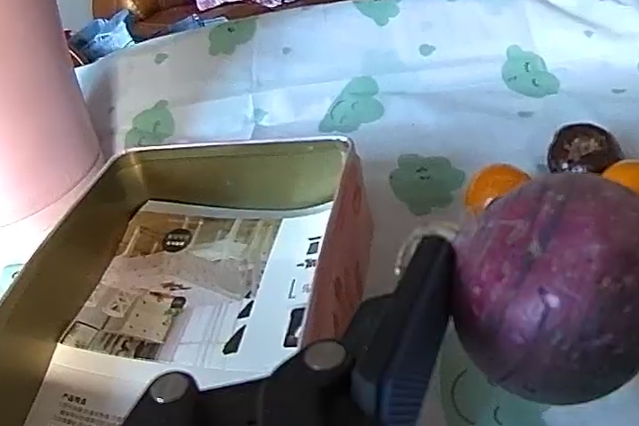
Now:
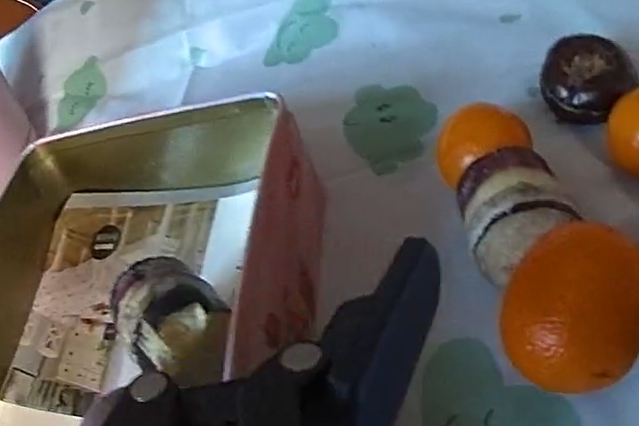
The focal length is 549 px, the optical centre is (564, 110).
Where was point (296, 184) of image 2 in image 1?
[358, 207]
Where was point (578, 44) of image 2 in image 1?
[578, 130]
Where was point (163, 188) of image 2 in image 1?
[233, 206]
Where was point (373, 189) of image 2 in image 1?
[411, 224]
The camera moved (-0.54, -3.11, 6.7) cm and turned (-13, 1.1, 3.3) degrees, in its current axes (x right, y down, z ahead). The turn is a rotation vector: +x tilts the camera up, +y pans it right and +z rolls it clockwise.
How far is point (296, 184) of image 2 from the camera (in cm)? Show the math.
Match in image 1: (358, 207)
Lens distortion: too large to triangulate
Depth ≈ 17.3 cm
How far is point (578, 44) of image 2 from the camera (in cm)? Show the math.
Match in image 1: (578, 130)
Lens distortion: small
With the camera's turn undone = (578, 130) rotated by (13, -1.1, -3.3) degrees = (565, 4)
Disparity in y = 4 − 44 = -40 px
Pixels from centre = 4 − 110 = -106 px
Depth = (focal length × move down − pixels from centre × move ahead) / disparity = (549 × (-3.11) − (-106) × 6.7) / (-40) = (-1707.39 − (-710.2)) / (-40) = -997.19 / (-40) = 24.9 cm
